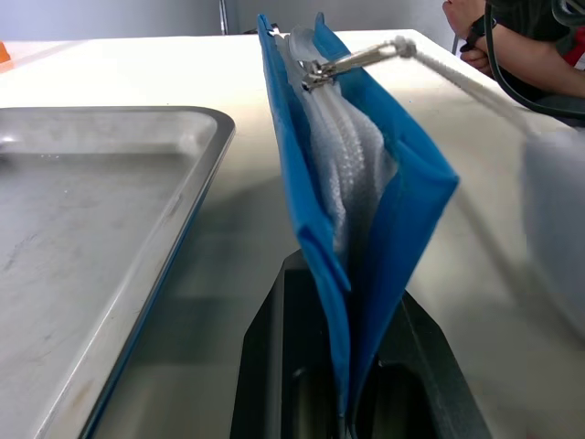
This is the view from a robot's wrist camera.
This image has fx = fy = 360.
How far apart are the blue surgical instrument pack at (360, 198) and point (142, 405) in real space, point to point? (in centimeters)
Approximately 9.2cm
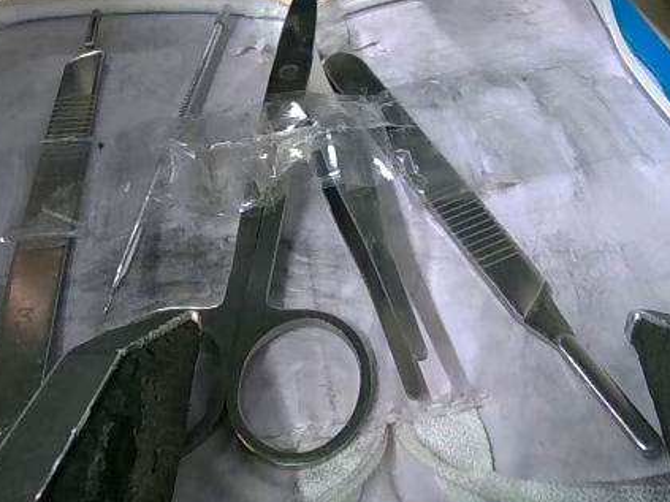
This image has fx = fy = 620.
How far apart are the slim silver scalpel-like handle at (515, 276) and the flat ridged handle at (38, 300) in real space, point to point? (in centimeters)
Approximately 8.3cm
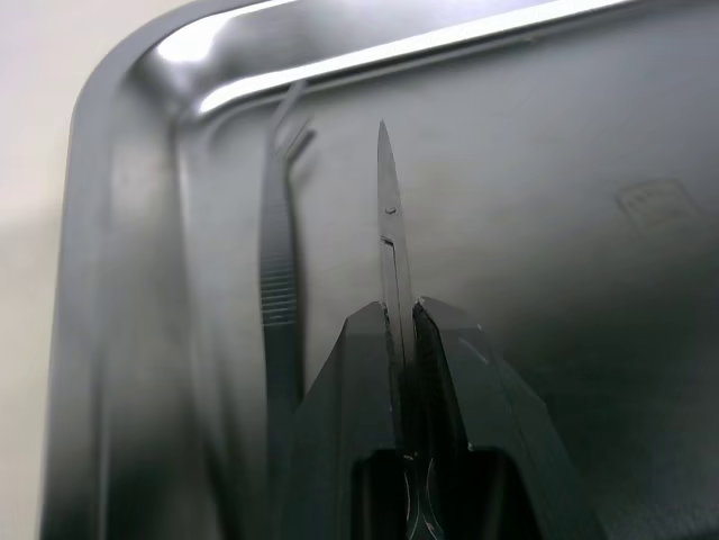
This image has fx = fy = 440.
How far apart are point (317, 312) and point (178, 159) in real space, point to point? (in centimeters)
Approximately 7.1cm
